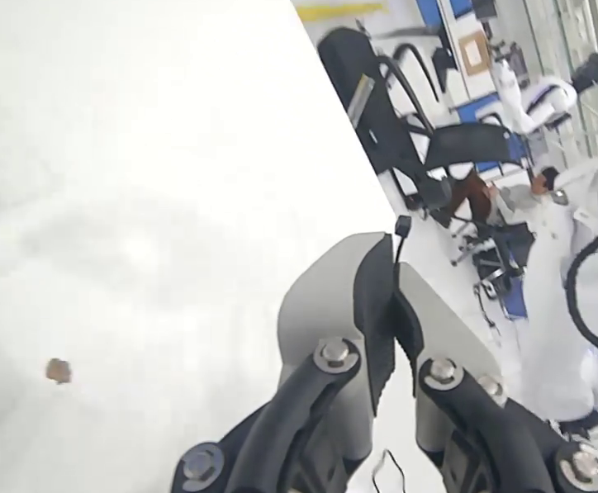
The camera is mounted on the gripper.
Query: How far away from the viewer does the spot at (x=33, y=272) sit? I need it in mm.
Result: 234 mm
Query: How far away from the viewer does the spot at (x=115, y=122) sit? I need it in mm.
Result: 305 mm
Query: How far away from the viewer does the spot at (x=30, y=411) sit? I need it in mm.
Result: 210 mm
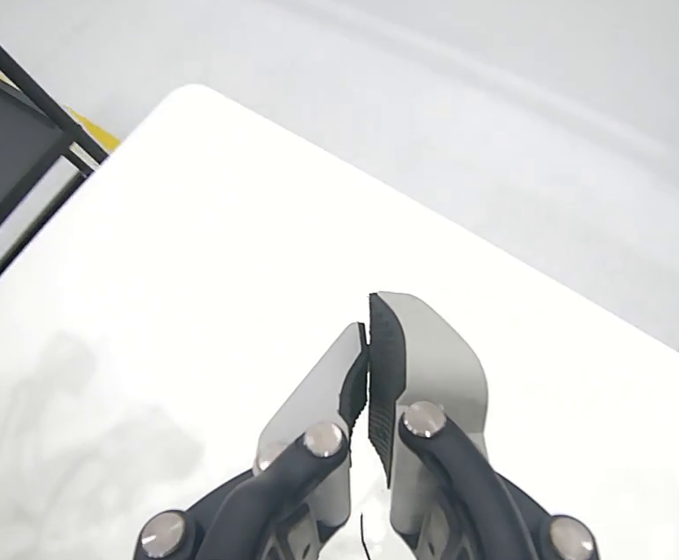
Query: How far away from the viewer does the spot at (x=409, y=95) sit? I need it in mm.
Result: 1151 mm
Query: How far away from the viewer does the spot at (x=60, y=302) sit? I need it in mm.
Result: 371 mm
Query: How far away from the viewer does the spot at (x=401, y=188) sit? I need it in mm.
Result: 1069 mm
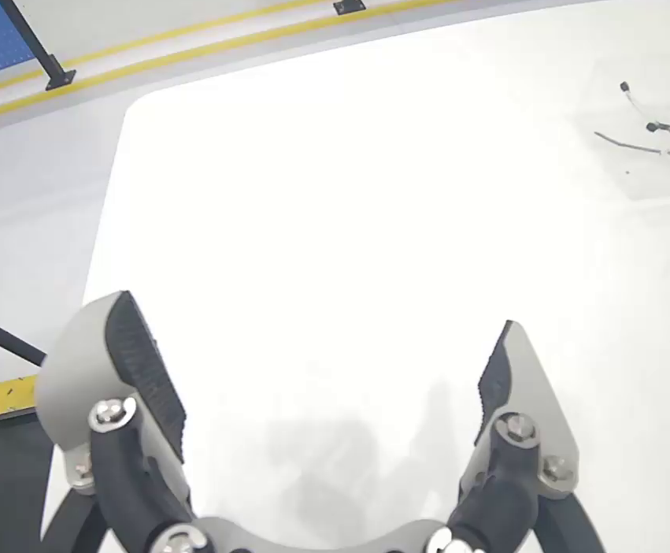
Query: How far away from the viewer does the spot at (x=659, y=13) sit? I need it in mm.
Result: 382 mm
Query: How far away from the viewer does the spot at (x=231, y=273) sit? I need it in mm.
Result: 238 mm
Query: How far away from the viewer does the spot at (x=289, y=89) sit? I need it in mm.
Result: 360 mm
